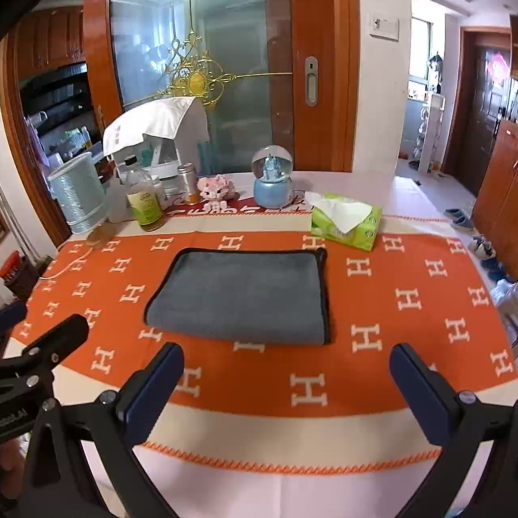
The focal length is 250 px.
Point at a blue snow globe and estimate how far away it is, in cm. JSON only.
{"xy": [273, 178], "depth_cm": 56.2}
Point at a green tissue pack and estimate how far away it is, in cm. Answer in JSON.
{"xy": [344, 224], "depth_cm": 44.7}
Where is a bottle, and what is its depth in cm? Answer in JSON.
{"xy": [143, 196], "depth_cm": 49.5}
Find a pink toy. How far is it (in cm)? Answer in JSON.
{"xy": [216, 188], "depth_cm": 58.4}
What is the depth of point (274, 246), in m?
0.51
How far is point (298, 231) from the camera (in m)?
0.54
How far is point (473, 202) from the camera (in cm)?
211.5
